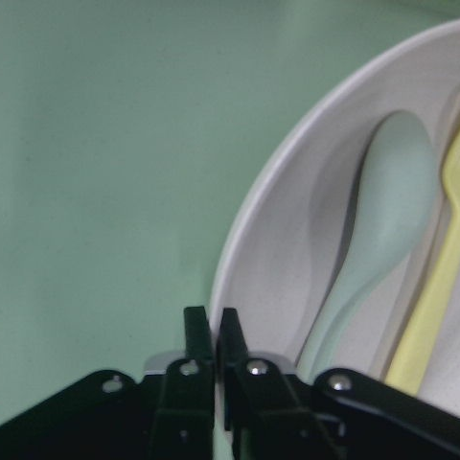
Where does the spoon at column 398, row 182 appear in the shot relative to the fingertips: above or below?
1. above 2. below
1

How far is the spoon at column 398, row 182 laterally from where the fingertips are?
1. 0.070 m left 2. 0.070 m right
2

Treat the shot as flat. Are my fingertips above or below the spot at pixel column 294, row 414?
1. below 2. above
2

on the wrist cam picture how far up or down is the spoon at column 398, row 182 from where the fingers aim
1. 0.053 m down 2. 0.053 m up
2

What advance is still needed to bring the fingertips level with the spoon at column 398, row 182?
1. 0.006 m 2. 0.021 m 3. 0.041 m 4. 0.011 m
2

